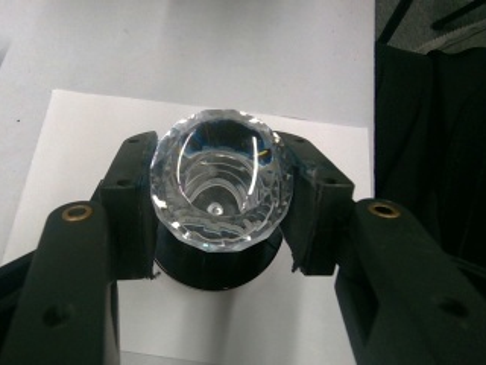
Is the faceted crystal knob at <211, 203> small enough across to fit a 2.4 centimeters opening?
no

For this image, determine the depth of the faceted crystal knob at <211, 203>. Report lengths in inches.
3.7 inches

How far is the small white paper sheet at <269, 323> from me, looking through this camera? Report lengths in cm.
12.6 centimeters

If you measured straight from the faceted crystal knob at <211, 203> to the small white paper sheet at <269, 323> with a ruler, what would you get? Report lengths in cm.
6.1 centimeters

